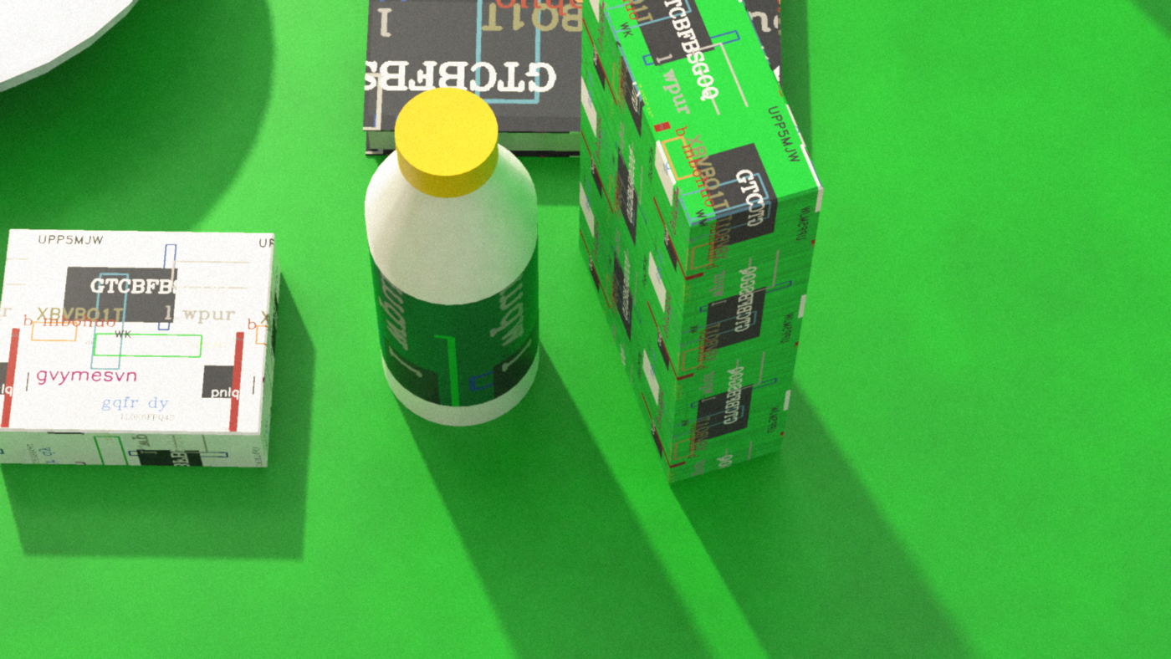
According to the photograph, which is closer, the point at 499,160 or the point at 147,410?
the point at 499,160

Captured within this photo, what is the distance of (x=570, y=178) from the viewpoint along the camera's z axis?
1.007 m

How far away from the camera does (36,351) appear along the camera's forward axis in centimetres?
94.5

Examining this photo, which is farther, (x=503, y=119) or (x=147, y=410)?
(x=503, y=119)

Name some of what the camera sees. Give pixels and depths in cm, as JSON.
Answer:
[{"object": "bottle", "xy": [454, 263], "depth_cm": 86.9}]

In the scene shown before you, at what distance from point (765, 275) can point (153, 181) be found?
0.859 ft

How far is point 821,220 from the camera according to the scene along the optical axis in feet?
3.283

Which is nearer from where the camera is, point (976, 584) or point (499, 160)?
point (499, 160)

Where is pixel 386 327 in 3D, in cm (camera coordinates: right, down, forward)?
(-6.3, -0.1, 92.6)

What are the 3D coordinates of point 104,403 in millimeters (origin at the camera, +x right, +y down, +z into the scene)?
(-155, 24, 937)

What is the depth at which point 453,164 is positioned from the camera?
0.841 m

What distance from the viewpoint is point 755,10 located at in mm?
1019

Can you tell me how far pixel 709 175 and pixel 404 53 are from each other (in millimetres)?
231

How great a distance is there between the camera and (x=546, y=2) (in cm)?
102.0

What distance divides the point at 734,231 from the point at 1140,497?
21.7cm

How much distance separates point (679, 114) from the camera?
0.816 metres

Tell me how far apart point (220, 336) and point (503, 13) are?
16.0 cm

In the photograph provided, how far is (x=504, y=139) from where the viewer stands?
39.55 inches
